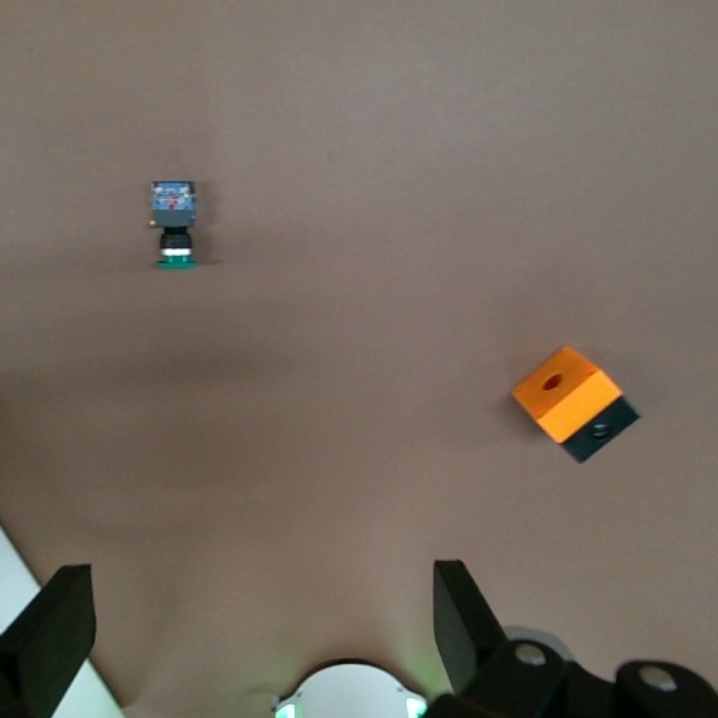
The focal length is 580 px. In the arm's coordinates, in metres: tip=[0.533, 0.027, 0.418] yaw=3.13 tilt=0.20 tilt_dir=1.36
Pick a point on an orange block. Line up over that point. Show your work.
Orange block: at (573, 404)
Where the gripper would land: (304, 289)
Gap right in the picture ≈ 0.247 m
Gap up in the picture ≈ -0.093 m
Picture right, in the arm's axes = (cos(yaw), sin(yaw)) = (cos(3.13), sin(3.13)) = (-1.000, 0.012)
Picture up, in the arm's axes = (-sin(yaw), cos(yaw)) = (-0.012, -1.000)
Move = gap right * picture right + gap up * picture up = 0.247 * (-1.000, 0.012) + (-0.093) * (-0.012, -1.000) = (-0.246, 0.096) m
New position = tip + move = (0.533, 0.027) + (-0.246, 0.096) = (0.287, 0.123) m
Distance to move = sqrt((-0.246)^2 + 0.096^2) = 0.264 m
Lined up already (within 0.02 m)? 0.264 >= 0.02, so no
